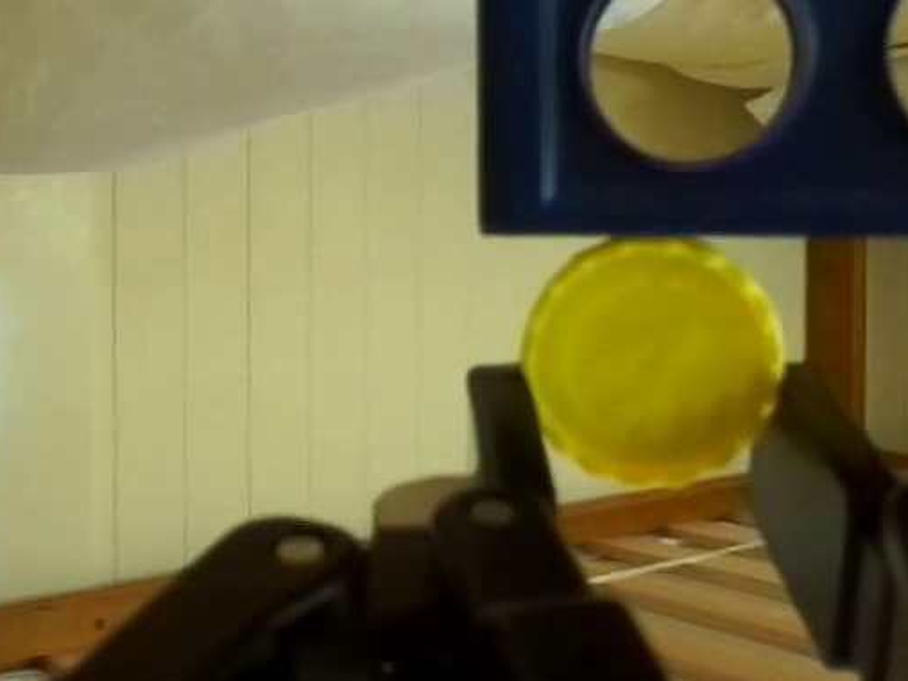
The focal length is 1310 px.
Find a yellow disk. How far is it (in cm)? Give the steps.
Location: (652, 341)
Edges: (522, 363), (783, 363)
Size in the image = 783 - 522 = 261 px
True size ~ 3.2 cm
Depth = focal length * true size / size in the image = 1310 * 3.2 / 261 = 16.1 cm
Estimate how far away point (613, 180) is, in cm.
15.6
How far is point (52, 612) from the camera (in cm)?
121.8
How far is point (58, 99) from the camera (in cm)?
49.0
